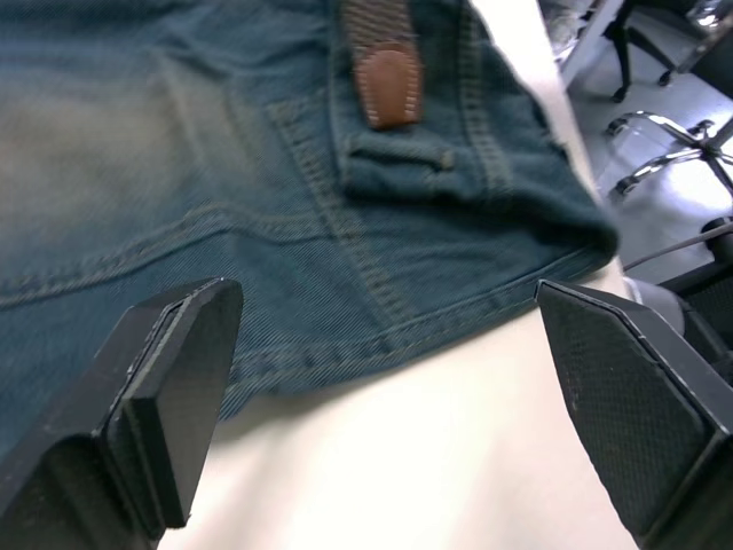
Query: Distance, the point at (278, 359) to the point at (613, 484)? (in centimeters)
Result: About 11 cm
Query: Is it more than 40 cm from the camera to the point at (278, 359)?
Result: No
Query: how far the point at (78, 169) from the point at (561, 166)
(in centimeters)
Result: About 23 cm
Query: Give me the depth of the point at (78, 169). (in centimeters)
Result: About 20 cm
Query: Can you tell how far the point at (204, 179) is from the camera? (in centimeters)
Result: About 21 cm
